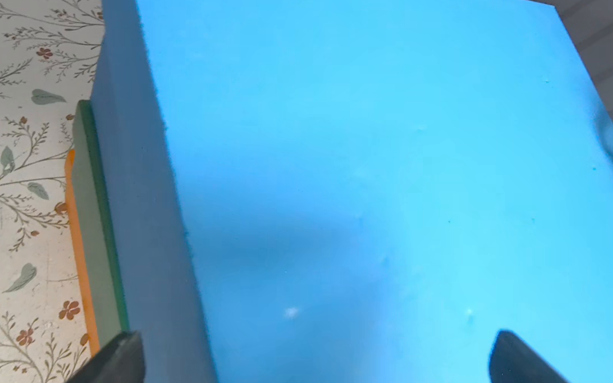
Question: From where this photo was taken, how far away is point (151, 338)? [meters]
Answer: 0.158

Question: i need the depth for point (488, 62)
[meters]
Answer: 0.222

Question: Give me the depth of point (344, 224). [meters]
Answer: 0.135

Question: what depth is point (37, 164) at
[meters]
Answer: 0.399

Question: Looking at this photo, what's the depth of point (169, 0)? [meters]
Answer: 0.121

